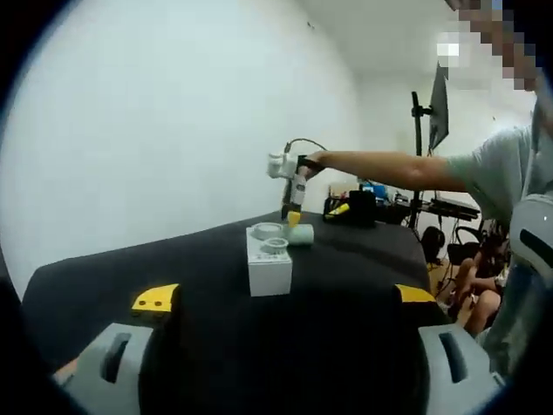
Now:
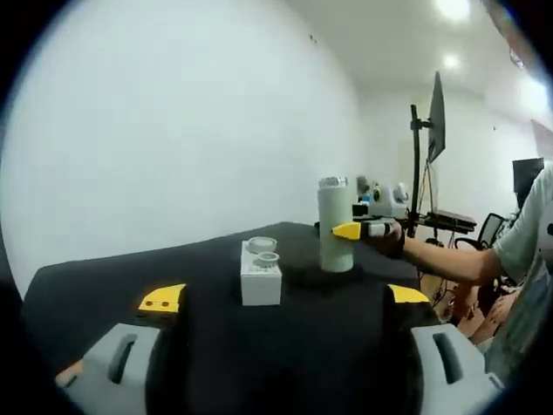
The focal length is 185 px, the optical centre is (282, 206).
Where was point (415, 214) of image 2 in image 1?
[418, 200]
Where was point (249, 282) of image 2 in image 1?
[257, 270]
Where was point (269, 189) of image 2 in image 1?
hidden
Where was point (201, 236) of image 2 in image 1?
[201, 226]
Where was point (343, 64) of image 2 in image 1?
[341, 53]
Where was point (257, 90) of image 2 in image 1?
[256, 76]
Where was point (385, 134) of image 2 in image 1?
[384, 122]
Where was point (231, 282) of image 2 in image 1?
[237, 272]
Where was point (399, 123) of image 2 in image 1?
[399, 111]
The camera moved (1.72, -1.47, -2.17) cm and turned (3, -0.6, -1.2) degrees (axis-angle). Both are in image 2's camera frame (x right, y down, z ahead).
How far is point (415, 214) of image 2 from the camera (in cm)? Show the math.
Same point in image 1: (418, 200)
Lens distortion: too large to triangulate
Estimated depth ≈ 79.9 cm
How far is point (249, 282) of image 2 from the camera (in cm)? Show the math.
Same point in image 1: (257, 270)
Lens distortion: small
Without the rotation = (257, 270) rotated by (-3, 0.6, 1.2) degrees = (257, 280)
Shift in x = 257 - 249 = 8 px, too small to triangulate
Estimated depth ≈ 28.2 cm
